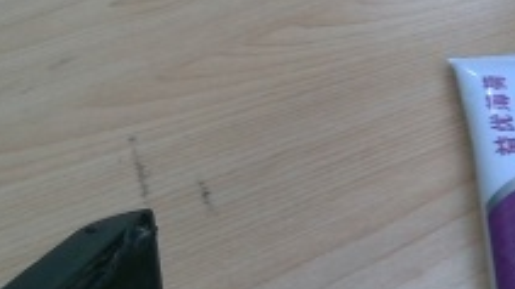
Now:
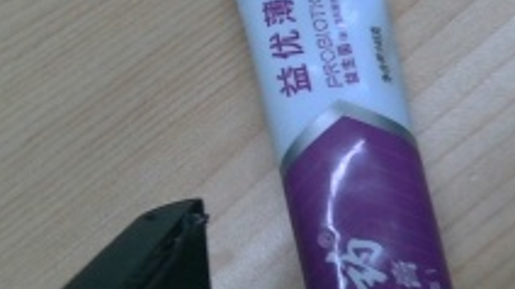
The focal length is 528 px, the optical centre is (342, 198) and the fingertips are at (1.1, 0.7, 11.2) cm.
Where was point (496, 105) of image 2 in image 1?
out of view
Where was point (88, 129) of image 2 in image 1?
[322, 158]
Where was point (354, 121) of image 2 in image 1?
out of view
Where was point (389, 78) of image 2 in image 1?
out of view
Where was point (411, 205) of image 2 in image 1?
out of view
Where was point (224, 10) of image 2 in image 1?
[442, 101]
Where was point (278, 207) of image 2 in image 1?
[465, 243]
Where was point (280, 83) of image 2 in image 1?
[496, 146]
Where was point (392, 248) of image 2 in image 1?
out of view
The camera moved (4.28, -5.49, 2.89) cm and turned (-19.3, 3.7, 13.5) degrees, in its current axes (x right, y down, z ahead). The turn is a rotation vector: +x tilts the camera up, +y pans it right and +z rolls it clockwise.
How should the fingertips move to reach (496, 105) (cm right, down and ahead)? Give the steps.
Match in image 1: out of view, so can't triangulate
Estimated depth ~ 14.5 cm
Right of the camera = (x - centre x) * depth / focal length = (496 - 342) * 14.5 / 528 = 4.2 cm
Down from the camera = (y - centre y) * depth / focal length = (105 - 198) * 14.5 / 528 = -2.6 cm
From the fingertips = (right, down, depth) - fingertips = (4.2, -2.6, 14.5) - (1.1, 0.7, 11.2) = (3.1, -3.3, 3.3) cm
Between the fingers? no
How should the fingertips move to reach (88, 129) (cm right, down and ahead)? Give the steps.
Match in image 1: (322, 158)
Lens distortion: small
With the camera's turn undone = (322, 158) rotated by (19.3, -3.7, -13.5) degrees = (253, -21)
Parallax in x = 253 - 88 = 165 px
Pixels from centre = 253 - 342 = -89 px
Depth = (focal length * move right - pixels from centre * move ahead) / parallax = (528 * 4.28 - (-89) * 2.89) / 165 = (2259.84 - (-257.21)) / 165 = 2517.05 / 165 = 15.3 cm
Right of the camera = (x - centre x) * depth / focal length = (88 - 342) * 15.3 / 528 = -7.4 cm
Down from the camera = (y - centre y) * depth / focal length = (129 - 198) * 15.3 / 528 = -2.0 cm
From the fingertips = (right, down, depth) - fingertips = (-7.4, -2.0, 15.3) - (1.1, 0.7, 11.2) = (-8.5, -2.7, 4.1) cm
Between the fingers? no
